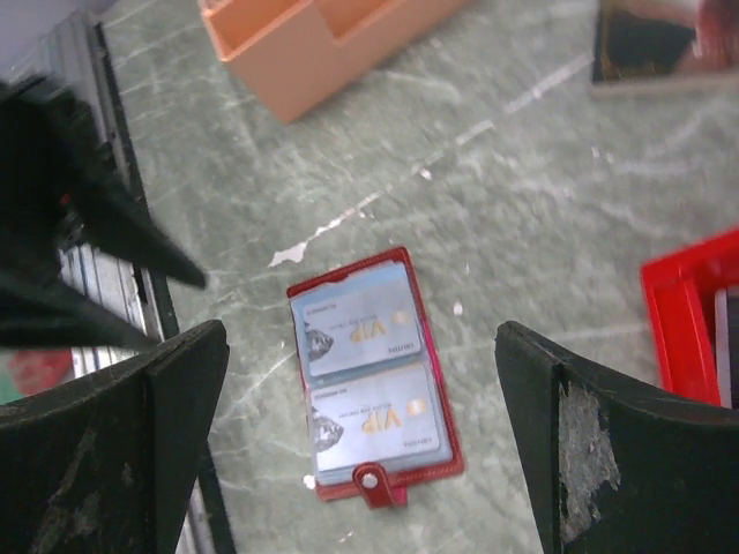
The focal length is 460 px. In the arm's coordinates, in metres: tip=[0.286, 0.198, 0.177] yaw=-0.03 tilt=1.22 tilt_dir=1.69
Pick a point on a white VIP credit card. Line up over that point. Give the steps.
White VIP credit card: pixel (375, 418)
Where the gripper would land: (471, 373)
Error right in the picture ≈ -0.062 m
Error up in the picture ≈ -0.029 m
Picture right, in the arm's axes = (cos(yaw), sin(yaw)) = (cos(-0.03), sin(-0.03)) = (1.000, -0.030)
Picture up, in the arm's axes = (-sin(yaw), cos(yaw)) = (0.030, 1.000)
Move = error right × picture right + error up × picture up = -0.062 × (1.000, -0.030) + (-0.029) × (0.030, 1.000) = (-0.063, -0.027) m
New position = tip + move = (0.286, 0.198) + (-0.063, -0.027) = (0.223, 0.171) m
Length of the move = √((-0.063)² + (-0.027)²) = 0.069 m
Lined up before the move (within 0.02 m)? 0.069 ≥ 0.02, so no
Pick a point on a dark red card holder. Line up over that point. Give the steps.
Dark red card holder: pixel (383, 489)
Where the gripper would land: (471, 373)
Error right in the picture ≈ -0.050 m
Error up in the picture ≈ -0.070 m
Picture right, in the arm's axes = (cos(yaw), sin(yaw)) = (cos(-0.03), sin(-0.03)) = (1.000, -0.030)
Picture up, in the arm's axes = (-sin(yaw), cos(yaw)) = (0.030, 1.000)
Move = error right × picture right + error up × picture up = -0.050 × (1.000, -0.030) + (-0.070) × (0.030, 1.000) = (-0.052, -0.069) m
New position = tip + move = (0.286, 0.198) + (-0.052, -0.069) = (0.234, 0.129) m
Length of the move = √((-0.052)² + (-0.069)²) = 0.086 m
Lined up before the move (within 0.02 m)? 0.086 ≥ 0.02, so no
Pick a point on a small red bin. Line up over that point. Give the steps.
Small red bin: pixel (681, 283)
Where the gripper would land: (471, 373)
Error right in the picture ≈ 0.120 m
Error up in the picture ≈ 0.039 m
Picture right, in the arm's axes = (cos(yaw), sin(yaw)) = (cos(-0.03), sin(-0.03)) = (1.000, -0.030)
Picture up, in the arm's axes = (-sin(yaw), cos(yaw)) = (0.030, 1.000)
Move = error right × picture right + error up × picture up = 0.120 × (1.000, -0.030) + 0.039 × (0.030, 1.000) = (0.121, 0.035) m
New position = tip + move = (0.286, 0.198) + (0.121, 0.035) = (0.407, 0.233) m
Length of the move = √(0.121² + 0.035²) = 0.126 m
Lined up before the move (within 0.02 m)? 0.126 ≥ 0.02, so no
